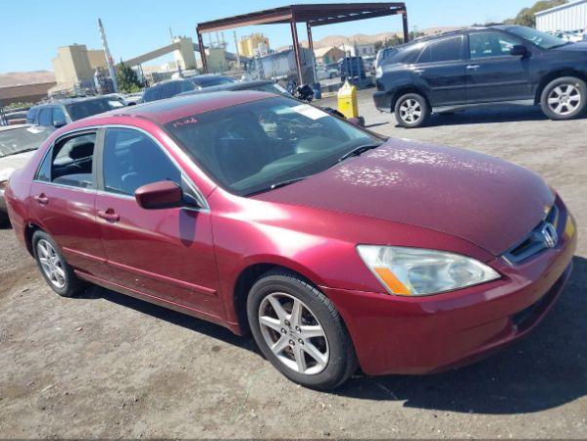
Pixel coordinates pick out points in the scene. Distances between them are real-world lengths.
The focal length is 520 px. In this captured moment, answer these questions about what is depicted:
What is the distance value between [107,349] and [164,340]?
43 centimetres

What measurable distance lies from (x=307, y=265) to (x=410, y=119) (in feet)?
28.3

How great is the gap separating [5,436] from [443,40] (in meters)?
9.36

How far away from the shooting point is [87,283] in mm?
4873

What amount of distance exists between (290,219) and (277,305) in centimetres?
49

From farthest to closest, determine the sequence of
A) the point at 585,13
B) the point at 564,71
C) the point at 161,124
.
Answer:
the point at 585,13 → the point at 564,71 → the point at 161,124

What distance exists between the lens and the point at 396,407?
8.87ft

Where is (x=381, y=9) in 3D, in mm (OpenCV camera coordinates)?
(4651, -11137, 27370)

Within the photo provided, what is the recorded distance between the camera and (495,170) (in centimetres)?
328

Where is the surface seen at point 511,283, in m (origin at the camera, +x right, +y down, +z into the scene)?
(1.01, 0.29, 2.41)

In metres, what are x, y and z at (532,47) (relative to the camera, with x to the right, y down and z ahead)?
(4.11, -2.97, 8.90)

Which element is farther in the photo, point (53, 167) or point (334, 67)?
point (334, 67)

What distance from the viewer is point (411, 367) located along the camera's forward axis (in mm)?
2531

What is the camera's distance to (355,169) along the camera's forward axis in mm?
3298

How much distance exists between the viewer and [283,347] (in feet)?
9.80

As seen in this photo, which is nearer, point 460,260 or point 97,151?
point 460,260

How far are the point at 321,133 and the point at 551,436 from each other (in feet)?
8.01

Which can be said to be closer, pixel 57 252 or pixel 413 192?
pixel 413 192

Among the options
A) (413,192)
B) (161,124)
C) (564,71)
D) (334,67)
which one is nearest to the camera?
(413,192)

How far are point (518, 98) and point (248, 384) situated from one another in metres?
8.07

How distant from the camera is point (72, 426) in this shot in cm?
300

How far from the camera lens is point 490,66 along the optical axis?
9.28m

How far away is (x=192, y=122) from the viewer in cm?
355
